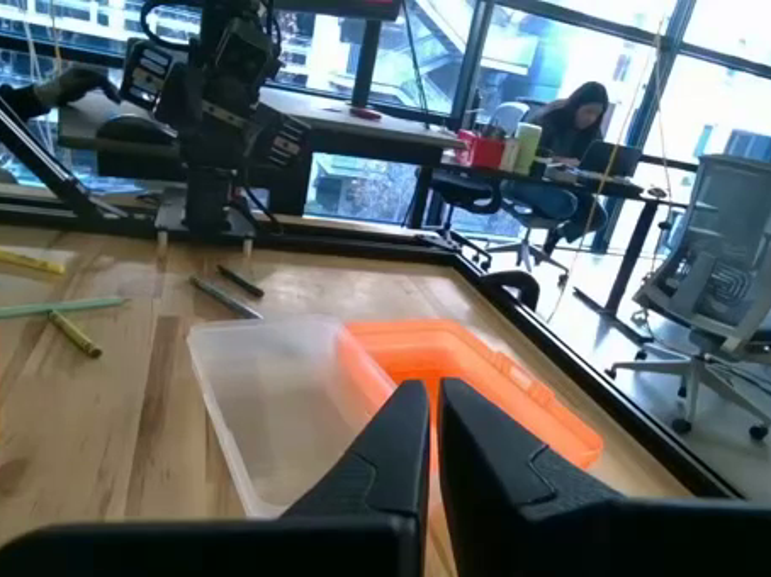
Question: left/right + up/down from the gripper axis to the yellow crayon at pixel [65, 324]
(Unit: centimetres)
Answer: Go 26.8 centimetres to the left and 11.7 centimetres down.

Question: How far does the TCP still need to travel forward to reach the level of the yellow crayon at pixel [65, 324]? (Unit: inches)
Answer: Roughly 12.8 inches.

